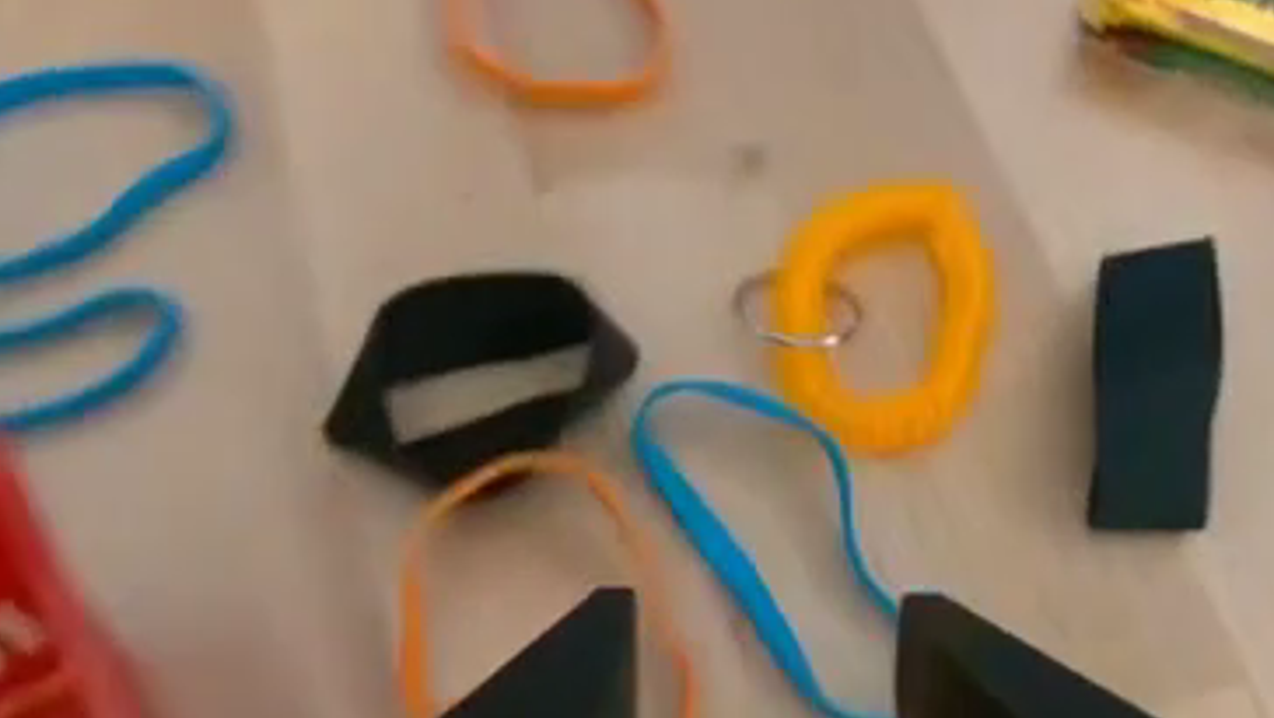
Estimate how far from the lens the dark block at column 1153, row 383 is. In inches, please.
7.9 in
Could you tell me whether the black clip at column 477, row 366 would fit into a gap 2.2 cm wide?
no
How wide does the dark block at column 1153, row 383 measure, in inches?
0.8 in
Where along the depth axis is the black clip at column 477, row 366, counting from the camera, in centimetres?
21.1 cm
